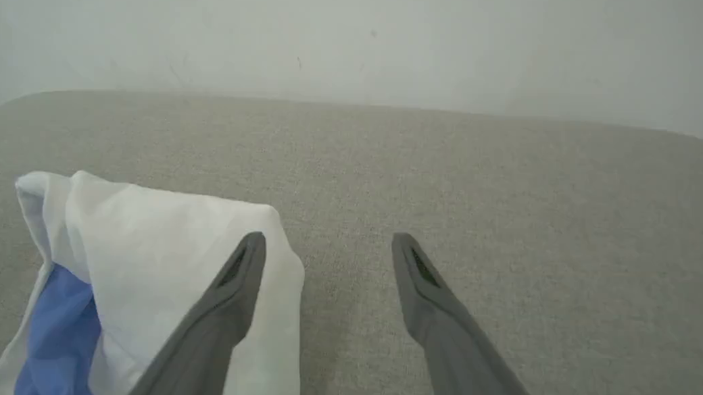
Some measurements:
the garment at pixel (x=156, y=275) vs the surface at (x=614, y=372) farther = surface at (x=614, y=372)
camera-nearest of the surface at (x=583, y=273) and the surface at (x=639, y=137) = surface at (x=583, y=273)
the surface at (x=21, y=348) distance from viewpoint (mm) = 184
